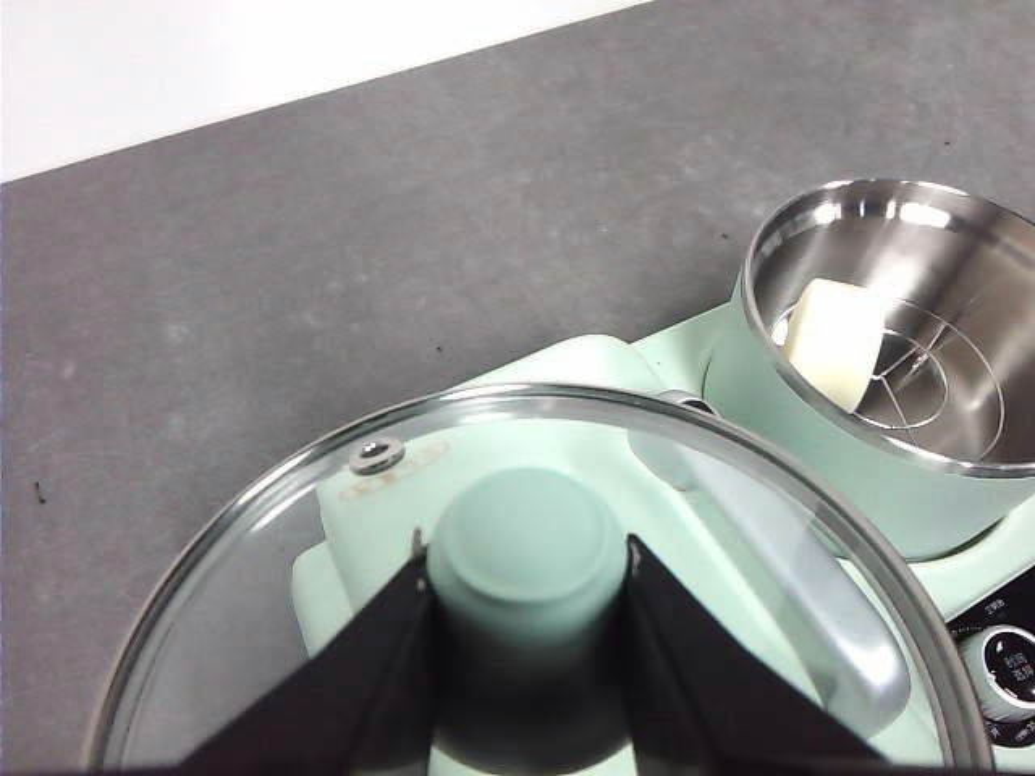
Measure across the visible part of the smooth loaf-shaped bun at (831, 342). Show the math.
Physical size ≈ 3.9 cm
Endpoints: (787, 331), (877, 355)
Size in the image = sqrt((877 - 787)^2 + (355 - 331)^2) = 93 px
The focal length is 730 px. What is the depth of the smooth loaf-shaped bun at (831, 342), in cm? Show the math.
Depth = focal length * physical size / size in the image = 730 * 3.9 / 93 = 30.6 cm
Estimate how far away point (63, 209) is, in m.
0.518
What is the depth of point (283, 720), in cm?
7.4
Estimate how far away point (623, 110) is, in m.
0.600
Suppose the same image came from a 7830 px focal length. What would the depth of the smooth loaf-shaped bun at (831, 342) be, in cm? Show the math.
Depth = focal length * physical size / size in the image = 7830 * 3.9 / 93 = 328.4 cm
